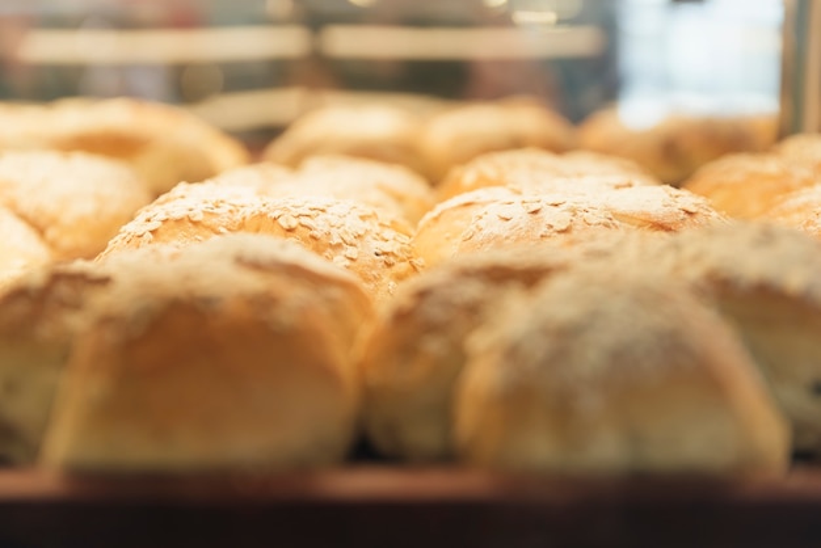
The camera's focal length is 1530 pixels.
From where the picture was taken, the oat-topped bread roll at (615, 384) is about 41.6 cm away.
